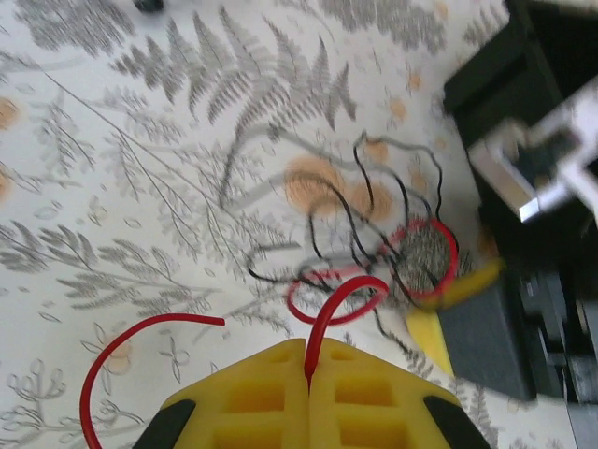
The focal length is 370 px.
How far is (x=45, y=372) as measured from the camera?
0.16 meters

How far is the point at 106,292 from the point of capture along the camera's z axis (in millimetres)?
176

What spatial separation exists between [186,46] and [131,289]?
0.15 metres

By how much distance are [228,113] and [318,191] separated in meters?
0.07

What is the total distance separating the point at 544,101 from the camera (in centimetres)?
21.0

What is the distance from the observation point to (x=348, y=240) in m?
0.23

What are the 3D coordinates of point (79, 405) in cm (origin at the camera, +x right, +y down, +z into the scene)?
(-9.9, 8.0, 16.0)

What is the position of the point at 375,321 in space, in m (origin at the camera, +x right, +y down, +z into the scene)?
(0.044, 0.057, 0.217)

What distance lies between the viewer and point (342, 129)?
0.821 ft

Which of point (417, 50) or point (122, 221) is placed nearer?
point (122, 221)

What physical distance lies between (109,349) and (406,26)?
31.7 cm

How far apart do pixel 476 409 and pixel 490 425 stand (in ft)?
0.04

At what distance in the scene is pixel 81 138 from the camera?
0.634 feet

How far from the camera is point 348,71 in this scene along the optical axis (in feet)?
0.88

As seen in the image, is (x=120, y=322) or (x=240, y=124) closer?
(x=120, y=322)

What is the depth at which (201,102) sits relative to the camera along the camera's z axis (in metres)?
0.22

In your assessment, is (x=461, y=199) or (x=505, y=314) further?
(x=461, y=199)
